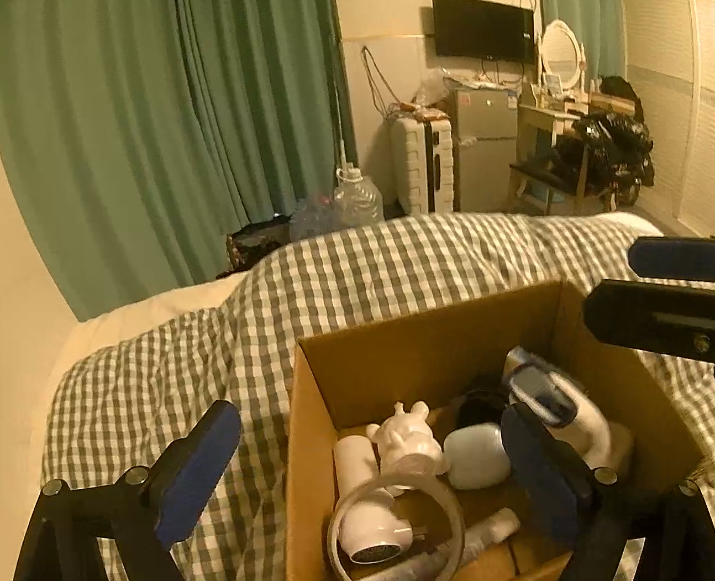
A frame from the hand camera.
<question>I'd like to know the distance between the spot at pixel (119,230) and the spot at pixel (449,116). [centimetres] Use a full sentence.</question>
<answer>The Euclidean distance from the spot at pixel (119,230) to the spot at pixel (449,116) measures 170.1 centimetres.</answer>
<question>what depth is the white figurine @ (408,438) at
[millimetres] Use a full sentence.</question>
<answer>Along the camera's viewing axis, the white figurine @ (408,438) is 222 millimetres out.</answer>
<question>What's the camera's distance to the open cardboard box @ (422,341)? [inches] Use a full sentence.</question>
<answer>The open cardboard box @ (422,341) lies at roughly 9.5 inches from the camera.</answer>
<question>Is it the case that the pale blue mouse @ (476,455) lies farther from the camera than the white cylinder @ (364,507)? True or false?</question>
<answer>True.</answer>
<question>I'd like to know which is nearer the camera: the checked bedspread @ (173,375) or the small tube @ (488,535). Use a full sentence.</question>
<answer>Between the checked bedspread @ (173,375) and the small tube @ (488,535), the one more in the foreground is the small tube.</answer>
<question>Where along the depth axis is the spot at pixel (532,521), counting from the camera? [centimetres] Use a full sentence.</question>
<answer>The spot at pixel (532,521) has a depth from the camera of 17.8 centimetres.</answer>
